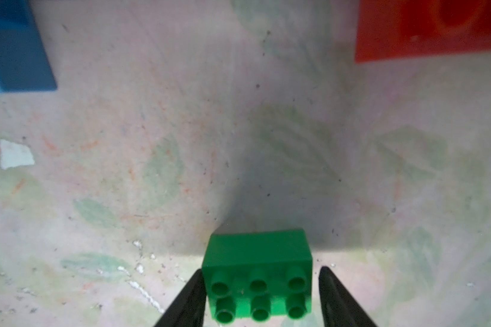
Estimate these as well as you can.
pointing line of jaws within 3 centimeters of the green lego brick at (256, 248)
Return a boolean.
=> true
